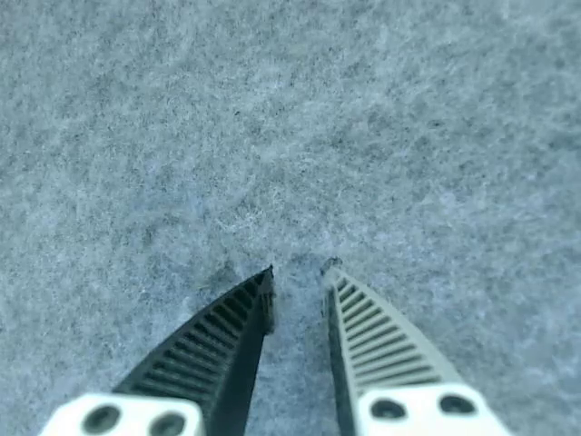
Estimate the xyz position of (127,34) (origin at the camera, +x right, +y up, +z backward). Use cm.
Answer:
(-6.3, 7.1, -16.0)

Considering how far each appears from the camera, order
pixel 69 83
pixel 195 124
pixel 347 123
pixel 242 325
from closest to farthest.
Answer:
pixel 242 325, pixel 347 123, pixel 195 124, pixel 69 83

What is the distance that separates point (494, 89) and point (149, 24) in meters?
0.124

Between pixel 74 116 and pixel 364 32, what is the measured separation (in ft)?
0.403

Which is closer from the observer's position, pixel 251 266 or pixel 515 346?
pixel 515 346

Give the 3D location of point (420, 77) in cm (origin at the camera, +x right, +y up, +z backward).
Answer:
(3.7, 4.0, -11.7)

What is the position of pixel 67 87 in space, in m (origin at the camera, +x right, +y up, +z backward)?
(-0.094, 0.055, -0.174)

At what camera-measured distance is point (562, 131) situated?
4.06 inches

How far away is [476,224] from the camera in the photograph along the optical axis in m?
0.111

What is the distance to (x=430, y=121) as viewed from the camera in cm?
11.6

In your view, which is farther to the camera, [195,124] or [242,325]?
[195,124]

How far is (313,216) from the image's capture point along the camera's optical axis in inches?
5.10

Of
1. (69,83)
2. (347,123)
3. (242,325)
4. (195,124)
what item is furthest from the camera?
(69,83)

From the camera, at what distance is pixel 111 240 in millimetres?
163

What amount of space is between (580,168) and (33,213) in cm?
20.2

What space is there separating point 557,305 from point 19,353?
0.211m

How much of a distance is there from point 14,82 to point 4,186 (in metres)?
0.048

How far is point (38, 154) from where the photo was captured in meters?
0.181

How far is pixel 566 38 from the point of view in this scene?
4.04 inches

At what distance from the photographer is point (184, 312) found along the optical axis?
5.86 inches

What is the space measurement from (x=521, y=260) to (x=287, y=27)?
9.8 centimetres

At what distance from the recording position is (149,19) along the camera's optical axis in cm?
15.6

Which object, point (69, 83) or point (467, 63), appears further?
point (69, 83)
